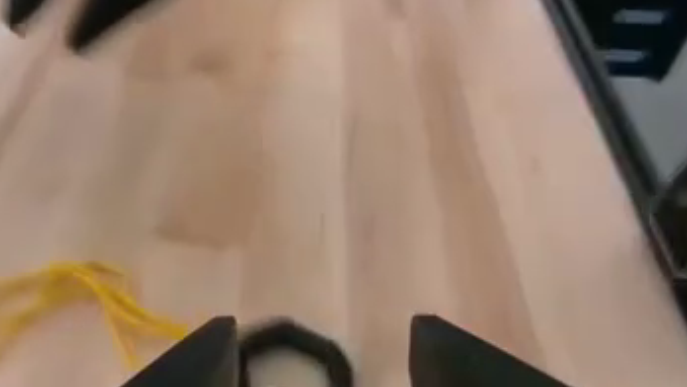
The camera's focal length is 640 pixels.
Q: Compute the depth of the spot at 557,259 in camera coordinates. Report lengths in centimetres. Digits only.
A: 29.7
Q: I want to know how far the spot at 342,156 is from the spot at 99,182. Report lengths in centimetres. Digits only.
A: 12.3
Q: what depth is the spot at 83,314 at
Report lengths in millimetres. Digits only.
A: 251
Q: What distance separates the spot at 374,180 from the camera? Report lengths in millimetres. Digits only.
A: 324
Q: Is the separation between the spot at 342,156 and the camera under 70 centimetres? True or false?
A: true
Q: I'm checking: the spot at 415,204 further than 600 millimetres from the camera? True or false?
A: false
